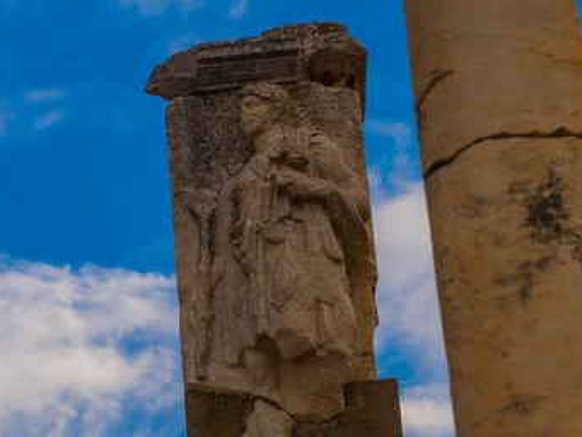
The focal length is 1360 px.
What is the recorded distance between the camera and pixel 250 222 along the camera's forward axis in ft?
30.9

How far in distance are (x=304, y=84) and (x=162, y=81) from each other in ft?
3.62

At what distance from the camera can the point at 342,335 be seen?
29.9ft

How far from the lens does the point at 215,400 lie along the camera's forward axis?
31.1 ft

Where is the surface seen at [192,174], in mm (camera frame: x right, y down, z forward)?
(-739, -325, 10125)

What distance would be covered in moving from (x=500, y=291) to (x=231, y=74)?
5.00m

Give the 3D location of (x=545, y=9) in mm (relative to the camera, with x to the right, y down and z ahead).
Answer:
(1164, -957, 6212)

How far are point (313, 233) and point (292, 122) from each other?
3.58 feet

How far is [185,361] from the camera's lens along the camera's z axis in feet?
31.3

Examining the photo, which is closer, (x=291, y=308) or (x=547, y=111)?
(x=547, y=111)

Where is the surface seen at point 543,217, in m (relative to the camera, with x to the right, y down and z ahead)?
(1.09, 0.00, 5.83)

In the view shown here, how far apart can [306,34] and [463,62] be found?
4.54 metres

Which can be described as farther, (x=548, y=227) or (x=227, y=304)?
(x=227, y=304)

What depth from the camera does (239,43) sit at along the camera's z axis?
10.4 m

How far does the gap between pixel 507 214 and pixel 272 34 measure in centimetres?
507

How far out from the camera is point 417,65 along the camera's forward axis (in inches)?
252

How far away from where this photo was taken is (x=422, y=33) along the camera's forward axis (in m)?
6.36

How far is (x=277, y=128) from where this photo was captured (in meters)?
9.91

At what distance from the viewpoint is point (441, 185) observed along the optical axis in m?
6.13

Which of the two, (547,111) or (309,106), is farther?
(309,106)

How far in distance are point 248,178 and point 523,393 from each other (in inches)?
171
